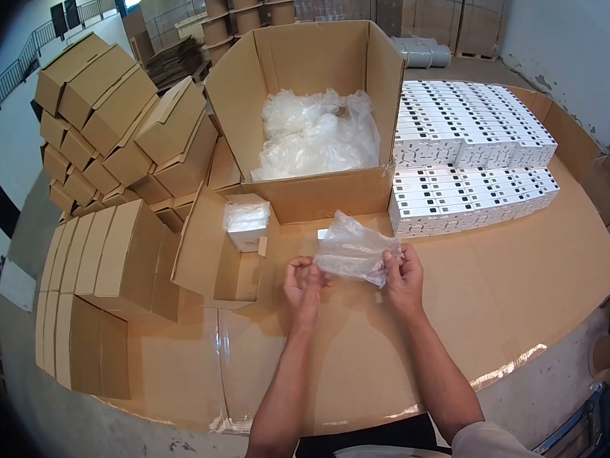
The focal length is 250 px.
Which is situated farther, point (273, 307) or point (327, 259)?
point (273, 307)

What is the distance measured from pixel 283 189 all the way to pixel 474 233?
1.508 ft

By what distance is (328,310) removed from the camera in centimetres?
47.0

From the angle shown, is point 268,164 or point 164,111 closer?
point 164,111

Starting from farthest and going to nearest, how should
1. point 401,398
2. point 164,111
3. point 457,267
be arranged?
1. point 457,267
2. point 164,111
3. point 401,398

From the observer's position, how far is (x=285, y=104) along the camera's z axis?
1.740 ft

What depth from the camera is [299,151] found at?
22.61 inches

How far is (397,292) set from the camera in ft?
1.23

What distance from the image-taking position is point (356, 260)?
42.4cm

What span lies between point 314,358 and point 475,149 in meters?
0.56

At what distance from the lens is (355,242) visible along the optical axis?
0.41 meters

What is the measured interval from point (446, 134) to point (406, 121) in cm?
9.6

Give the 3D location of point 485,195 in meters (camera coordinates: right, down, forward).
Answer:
(0.406, -0.072, 0.454)

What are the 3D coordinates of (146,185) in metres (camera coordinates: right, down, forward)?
(-0.408, -0.101, 0.534)

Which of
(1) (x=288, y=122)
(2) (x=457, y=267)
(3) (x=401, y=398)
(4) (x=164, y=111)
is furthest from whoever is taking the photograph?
(1) (x=288, y=122)

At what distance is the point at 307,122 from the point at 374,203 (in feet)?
0.86

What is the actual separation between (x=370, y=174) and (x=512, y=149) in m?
0.40

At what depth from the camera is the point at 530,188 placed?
1.438 ft

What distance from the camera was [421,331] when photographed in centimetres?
35.4

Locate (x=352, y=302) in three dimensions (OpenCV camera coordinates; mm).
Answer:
(91, 146, 473)

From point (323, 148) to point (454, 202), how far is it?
316mm

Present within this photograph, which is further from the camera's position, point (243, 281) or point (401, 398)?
point (243, 281)

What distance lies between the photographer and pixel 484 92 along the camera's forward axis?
0.54 meters
